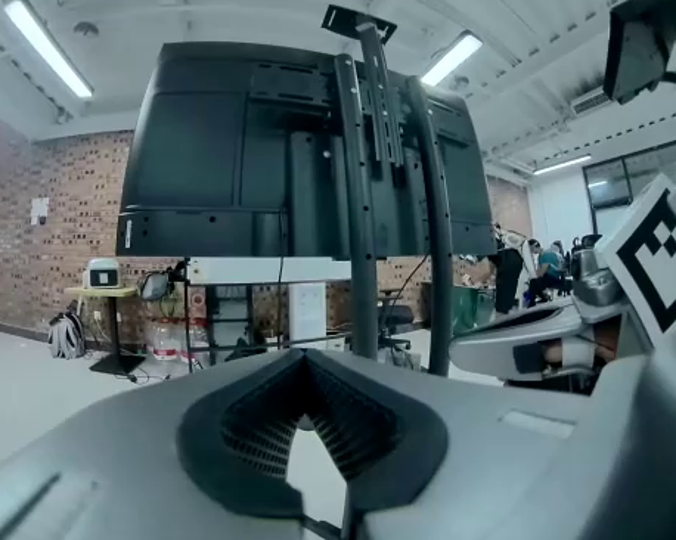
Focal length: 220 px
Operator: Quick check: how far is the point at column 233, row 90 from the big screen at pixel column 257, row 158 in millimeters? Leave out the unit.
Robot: 216
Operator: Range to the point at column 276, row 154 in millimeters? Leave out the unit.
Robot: 468
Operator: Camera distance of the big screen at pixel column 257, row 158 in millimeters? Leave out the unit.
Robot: 451
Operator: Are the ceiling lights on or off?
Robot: The ceiling lights are on.
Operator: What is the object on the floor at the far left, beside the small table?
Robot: It is a grey backpack.
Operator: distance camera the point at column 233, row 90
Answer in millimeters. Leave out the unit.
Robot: 418
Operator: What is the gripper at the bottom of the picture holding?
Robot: Nothing.
